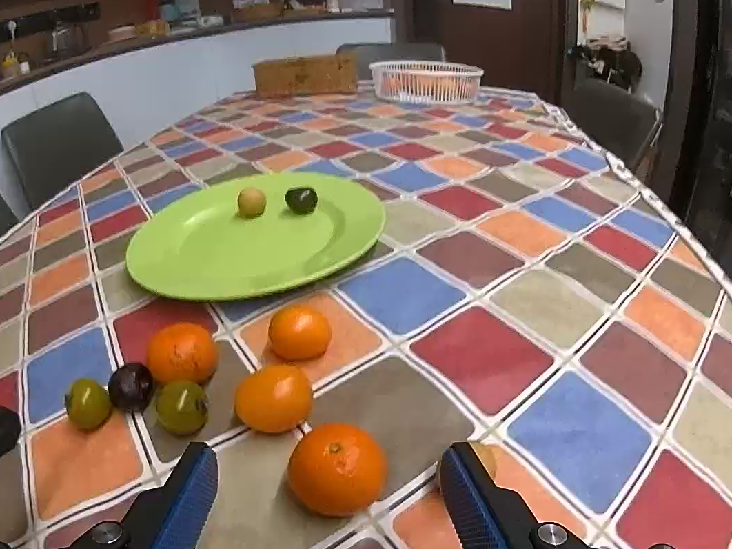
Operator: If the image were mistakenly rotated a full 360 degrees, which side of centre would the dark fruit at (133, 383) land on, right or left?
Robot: Left
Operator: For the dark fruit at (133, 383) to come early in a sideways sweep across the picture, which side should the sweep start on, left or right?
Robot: Left
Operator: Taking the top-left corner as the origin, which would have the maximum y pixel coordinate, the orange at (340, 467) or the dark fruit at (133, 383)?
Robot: The orange
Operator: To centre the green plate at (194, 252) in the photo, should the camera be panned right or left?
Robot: Left
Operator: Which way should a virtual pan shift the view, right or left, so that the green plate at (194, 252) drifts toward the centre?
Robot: Left
